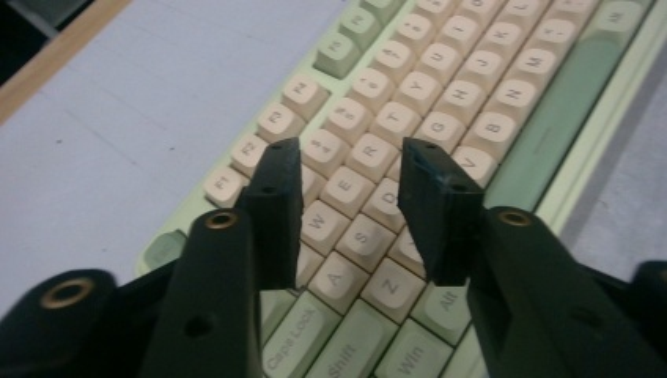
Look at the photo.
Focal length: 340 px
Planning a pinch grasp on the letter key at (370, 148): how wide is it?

0.7 inches.

